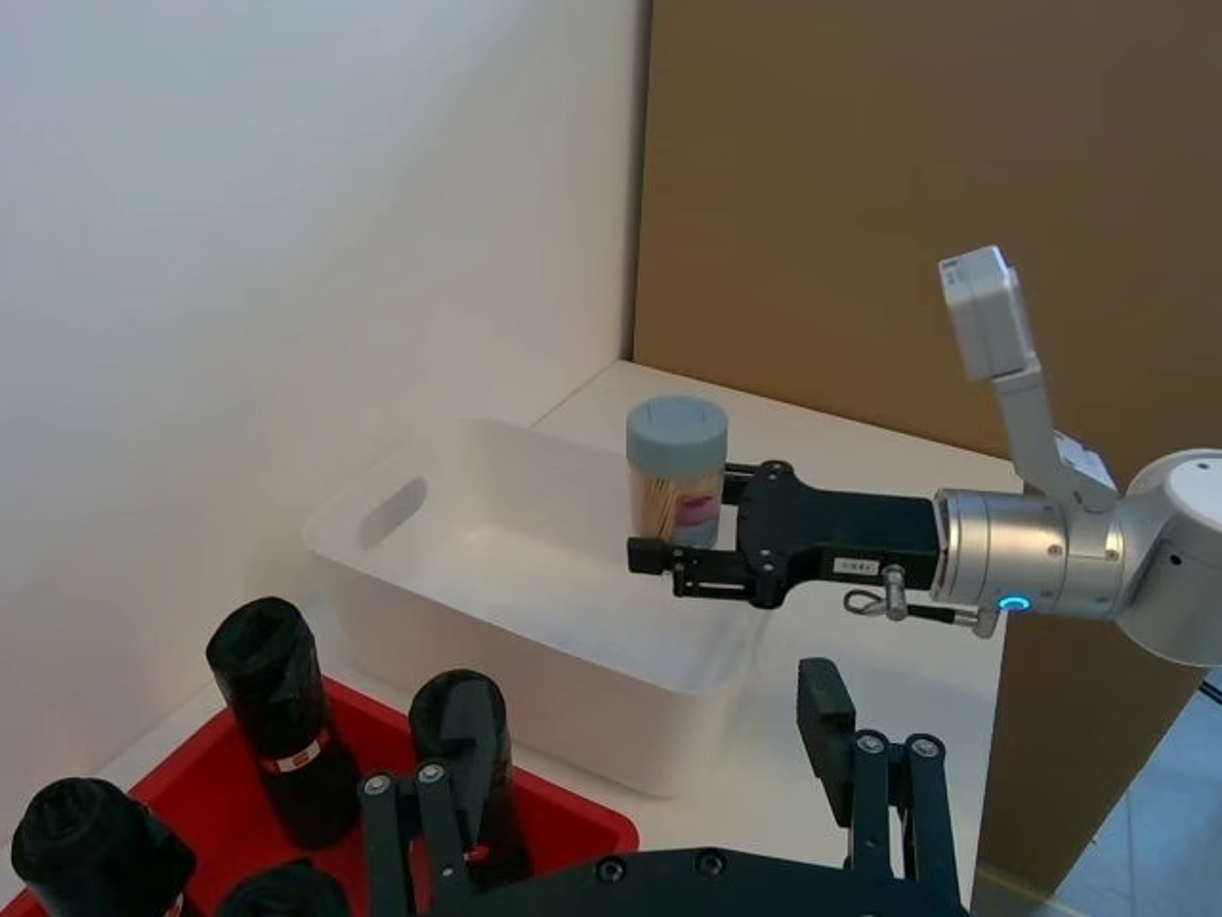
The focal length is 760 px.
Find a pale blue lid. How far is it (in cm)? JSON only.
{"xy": [676, 430], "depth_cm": 35.5}
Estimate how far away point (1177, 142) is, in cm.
62.9
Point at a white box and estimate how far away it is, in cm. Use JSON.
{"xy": [472, 554], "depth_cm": 64.2}
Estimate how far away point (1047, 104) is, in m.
0.66
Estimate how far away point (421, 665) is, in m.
0.49
